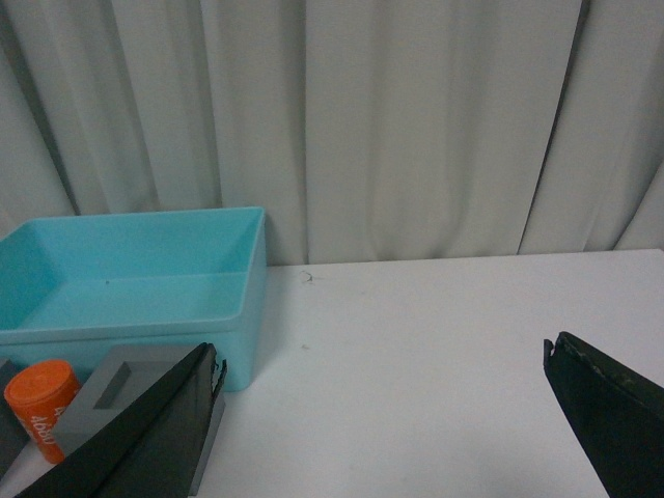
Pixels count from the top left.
1. gripper cam: up or down to line up with the orange cylinder?
Down.
2. Give the depth of the orange cylinder relative to the camera.
323 millimeters.
3. how far is the orange cylinder off the gripper centerline, left or right?
240 millimeters to the left.
